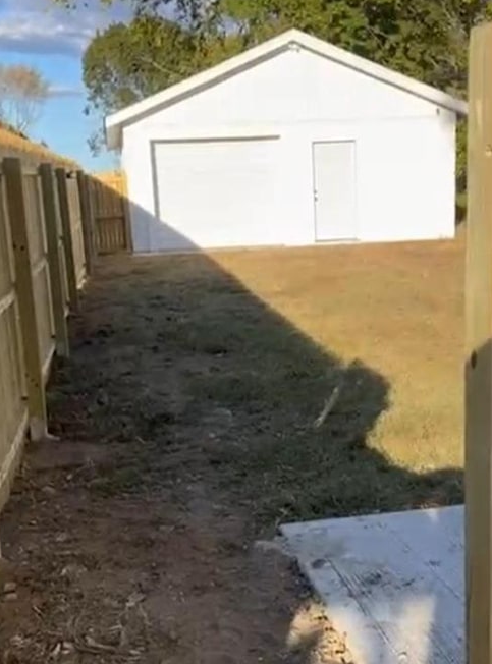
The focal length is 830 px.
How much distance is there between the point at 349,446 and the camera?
16.5 ft

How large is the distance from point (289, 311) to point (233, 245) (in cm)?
923

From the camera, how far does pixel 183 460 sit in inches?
194

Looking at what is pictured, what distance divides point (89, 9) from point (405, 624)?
88.7 ft

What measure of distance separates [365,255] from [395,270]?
8.70 ft

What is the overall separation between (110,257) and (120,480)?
45.9 ft

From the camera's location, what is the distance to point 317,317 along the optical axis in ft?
31.1

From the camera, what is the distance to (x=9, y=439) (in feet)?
15.2

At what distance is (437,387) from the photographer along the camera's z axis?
6.22 metres

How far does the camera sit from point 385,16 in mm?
24523

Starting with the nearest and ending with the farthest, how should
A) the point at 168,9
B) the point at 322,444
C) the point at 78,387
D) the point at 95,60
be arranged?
the point at 322,444 → the point at 78,387 → the point at 168,9 → the point at 95,60

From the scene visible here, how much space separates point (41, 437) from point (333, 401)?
2.06 meters

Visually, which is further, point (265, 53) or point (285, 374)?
point (265, 53)

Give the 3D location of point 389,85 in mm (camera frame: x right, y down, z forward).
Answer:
(3281, -5645, 18706)

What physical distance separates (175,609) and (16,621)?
59cm

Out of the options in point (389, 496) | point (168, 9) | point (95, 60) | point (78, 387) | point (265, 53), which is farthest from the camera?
point (95, 60)

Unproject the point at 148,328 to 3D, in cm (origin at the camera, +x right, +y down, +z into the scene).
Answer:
(-111, -4, 941)

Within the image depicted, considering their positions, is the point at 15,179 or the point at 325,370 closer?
the point at 15,179

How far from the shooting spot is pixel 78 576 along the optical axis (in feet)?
11.3

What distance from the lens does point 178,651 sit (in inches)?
114

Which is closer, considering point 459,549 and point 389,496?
point 459,549

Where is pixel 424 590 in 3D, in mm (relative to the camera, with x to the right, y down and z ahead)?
(669, 968, 3089)

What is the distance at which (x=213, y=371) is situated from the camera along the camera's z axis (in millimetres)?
7210
